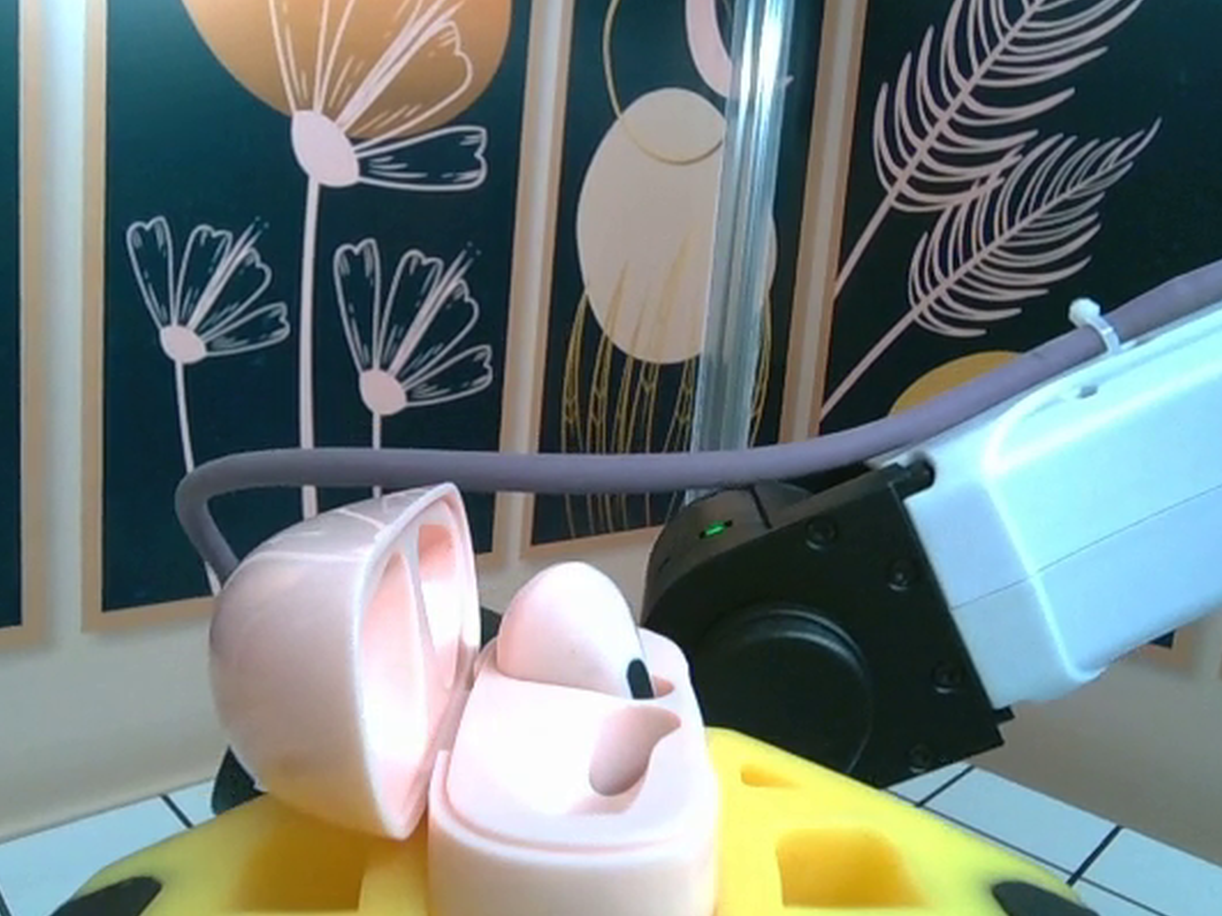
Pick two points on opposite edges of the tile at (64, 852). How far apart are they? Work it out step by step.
Physical size ≈ 8.5 cm
Edge pixels: (3, 894), (137, 804)
Size in pixels = sqrt((137 - 3)^2 + (894 - 804)^2) = 161 px
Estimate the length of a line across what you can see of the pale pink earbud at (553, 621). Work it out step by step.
Physical size ≈ 1.3 cm
Edge pixels: (504, 613), (638, 635)
Size in pixels = sqrt((638 - 504)^2 + (635 - 613)^2) = 136 px
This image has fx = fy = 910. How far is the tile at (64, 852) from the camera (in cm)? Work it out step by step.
Depth = focal length * physical size / size in pixels = 910 * 8.5 / 161 = 48.0 cm
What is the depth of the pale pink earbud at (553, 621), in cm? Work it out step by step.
Depth = focal length * physical size / size in pixels = 910 * 1.3 / 136 = 8.7 cm
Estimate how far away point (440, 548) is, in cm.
8.8
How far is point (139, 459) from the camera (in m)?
0.555
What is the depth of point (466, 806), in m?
0.062
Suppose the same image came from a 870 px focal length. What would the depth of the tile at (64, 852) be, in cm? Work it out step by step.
Depth = focal length * physical size / size in pixels = 870 * 8.5 / 161 = 45.9 cm
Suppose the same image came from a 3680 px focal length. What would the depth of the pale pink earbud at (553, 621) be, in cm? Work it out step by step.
Depth = focal length * physical size / size in pixels = 3680 * 1.3 / 136 = 35.2 cm
